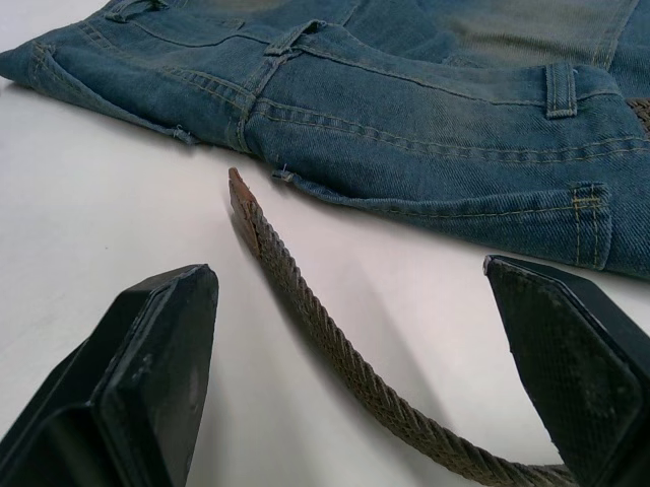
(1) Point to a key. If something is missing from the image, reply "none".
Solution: none
(2) At which pixel can you see the belt, and how far away, in centimetres? If something is missing from the image, reply "none".
Solution: <305, 304>, 14.1 centimeters
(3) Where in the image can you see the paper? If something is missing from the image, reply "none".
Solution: none
(4) Seen from the camera, which is farther off, the surface at <197, 68> or the surface at <520, 298>?
Solution: The surface at <197, 68>
